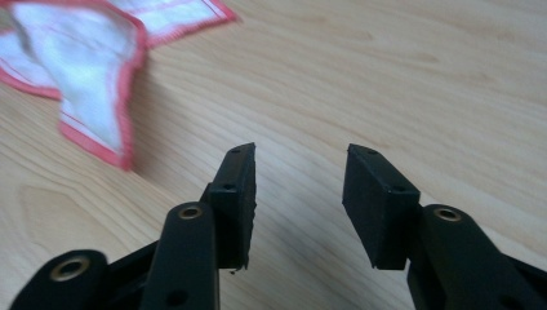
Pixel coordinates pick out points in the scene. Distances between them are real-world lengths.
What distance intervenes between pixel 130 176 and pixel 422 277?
138 mm

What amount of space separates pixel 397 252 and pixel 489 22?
0.819 ft

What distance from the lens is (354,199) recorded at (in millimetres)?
93

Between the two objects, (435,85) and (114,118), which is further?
(435,85)

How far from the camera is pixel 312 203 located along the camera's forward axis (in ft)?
0.46

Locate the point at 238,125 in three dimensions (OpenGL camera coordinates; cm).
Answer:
(-2.0, 1.8, -16.6)

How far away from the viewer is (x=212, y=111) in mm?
172

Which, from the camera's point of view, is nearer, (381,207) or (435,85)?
(381,207)

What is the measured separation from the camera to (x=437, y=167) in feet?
0.50

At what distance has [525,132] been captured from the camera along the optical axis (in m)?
0.16

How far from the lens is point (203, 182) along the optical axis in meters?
0.14

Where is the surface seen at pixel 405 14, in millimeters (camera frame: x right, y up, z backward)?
(113, 119, -235)

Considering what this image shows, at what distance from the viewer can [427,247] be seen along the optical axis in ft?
0.21

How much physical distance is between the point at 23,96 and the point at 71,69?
7.3 cm

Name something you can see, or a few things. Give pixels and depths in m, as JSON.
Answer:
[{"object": "cloth", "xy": [90, 58], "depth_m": 0.144}]

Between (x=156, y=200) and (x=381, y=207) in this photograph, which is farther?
(x=156, y=200)

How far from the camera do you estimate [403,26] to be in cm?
22.5
